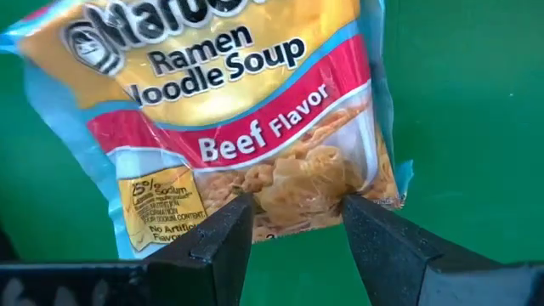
[request] How much should the end effector move right or left, up or down, and forward or back to get to the beef packet located at [201, 96]?
[reply] Roughly 3.5 cm left, 4.3 cm up and 0.4 cm back.
